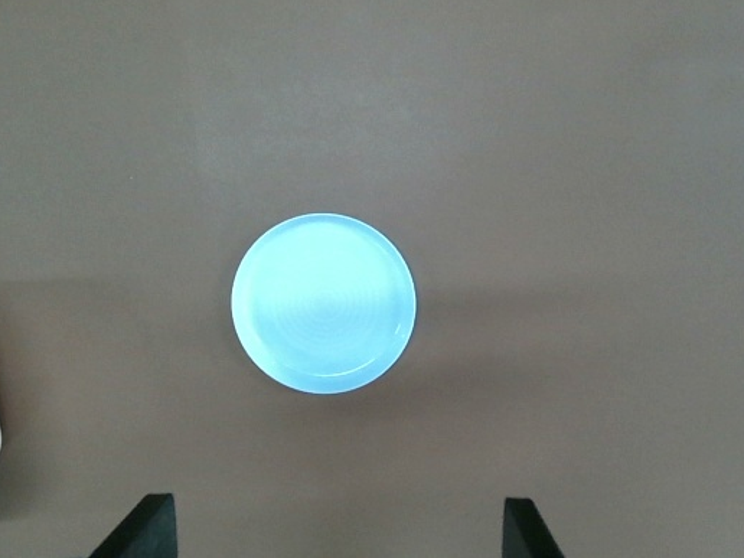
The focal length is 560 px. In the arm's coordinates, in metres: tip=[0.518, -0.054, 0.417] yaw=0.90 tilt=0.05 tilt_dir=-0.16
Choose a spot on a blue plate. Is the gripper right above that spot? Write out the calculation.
Blue plate: pixel (323, 290)
Spot straight below the gripper: (357, 300)
Offset right in the picture ~ -0.035 m
Offset up in the picture ~ 0.010 m
Picture right, in the arm's axes = (cos(yaw), sin(yaw)) = (cos(0.90), sin(0.90)) = (0.622, 0.783)
Picture up, in the arm's axes = (-sin(yaw), cos(yaw)) = (-0.783, 0.622)
Move = offset right * picture right + offset up * picture up = -0.035 * (0.622, 0.783) + 0.010 * (-0.783, 0.622) = (-0.030, -0.021) m
Target = tip + move = (0.518, -0.054) + (-0.030, -0.021) = (0.488, -0.075) m
Length of the move = sqrt((-0.030)**2 + (-0.021)**2) = 0.037 m
Lined up (within 0.02 m)? 0.037 >= 0.02, so no
